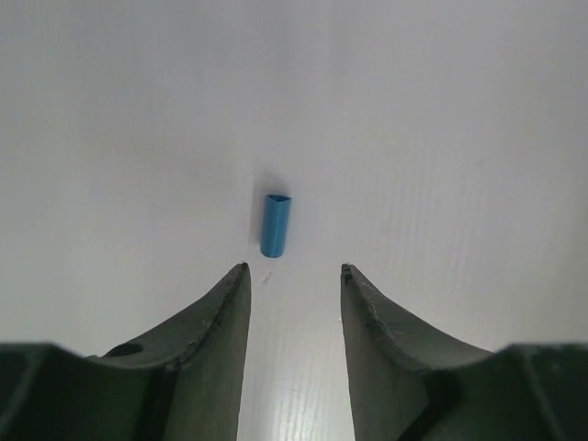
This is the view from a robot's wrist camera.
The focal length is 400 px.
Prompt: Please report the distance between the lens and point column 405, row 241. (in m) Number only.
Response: 0.206

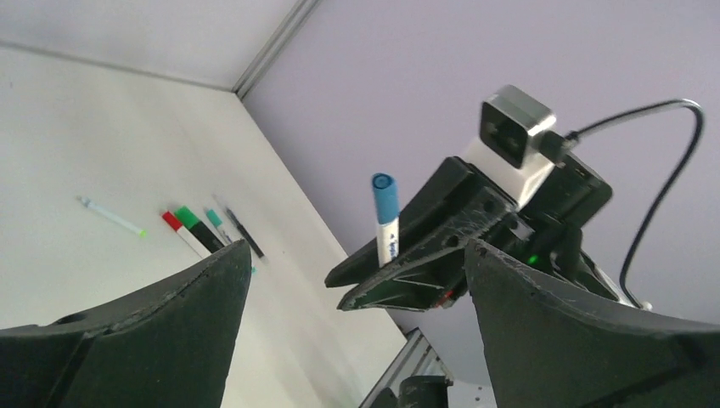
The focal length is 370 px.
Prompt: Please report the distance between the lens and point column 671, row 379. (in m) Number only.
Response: 0.054

